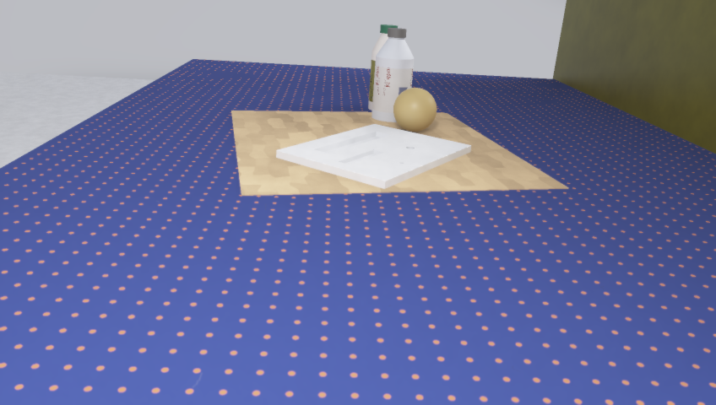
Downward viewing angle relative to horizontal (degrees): 21
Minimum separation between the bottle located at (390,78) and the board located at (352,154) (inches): 2.6
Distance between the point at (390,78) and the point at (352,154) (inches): 10.0
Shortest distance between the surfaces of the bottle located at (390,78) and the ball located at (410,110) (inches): 1.0
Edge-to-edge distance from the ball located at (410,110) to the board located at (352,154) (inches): 0.6
